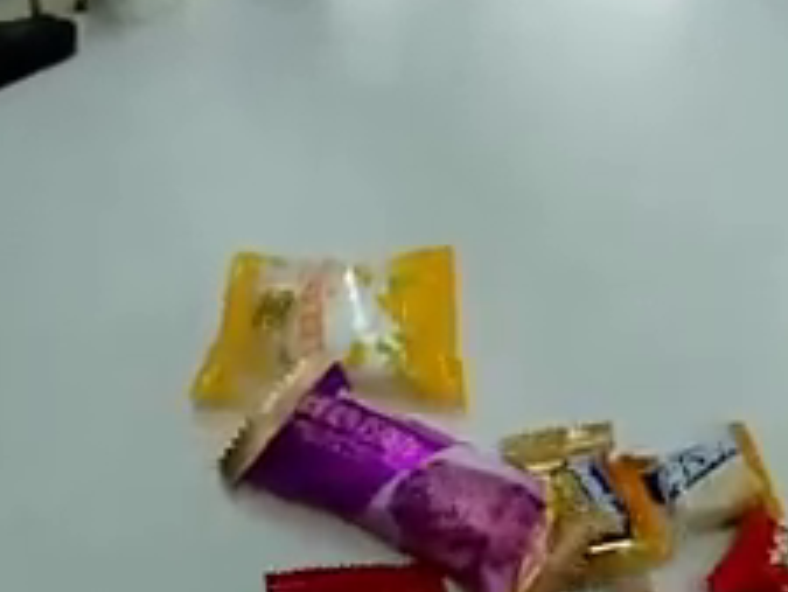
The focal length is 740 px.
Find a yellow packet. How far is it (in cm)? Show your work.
Pixel: (386, 320)
Edges: (218, 329), (457, 329)
Span in the image = 457 - 218 = 239 px
True span ≈ 6.7 cm
Distance = focal length * true span / span in the image = 740 * 6.7 / 239 = 20.7 cm
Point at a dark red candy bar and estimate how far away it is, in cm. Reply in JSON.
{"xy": [775, 576], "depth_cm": 14.3}
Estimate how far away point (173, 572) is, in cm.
16.2
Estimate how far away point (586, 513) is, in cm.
15.8
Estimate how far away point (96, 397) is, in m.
0.200
